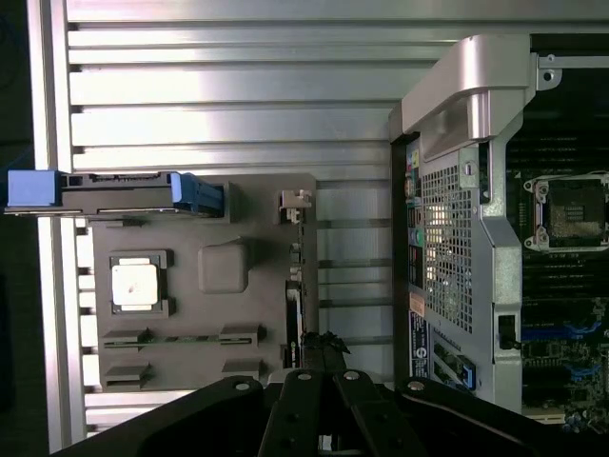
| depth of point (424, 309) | 32.3 centimetres. |
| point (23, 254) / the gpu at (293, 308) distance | 138.4 centimetres. |
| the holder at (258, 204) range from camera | 36.8 centimetres. |
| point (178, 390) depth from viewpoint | 37.4 centimetres. |
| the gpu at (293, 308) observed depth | 29.6 centimetres. |
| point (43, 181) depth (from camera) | 20.9 centimetres. |
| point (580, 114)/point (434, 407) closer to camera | Point (434, 407). |
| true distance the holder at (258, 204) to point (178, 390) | 20.4 centimetres. |
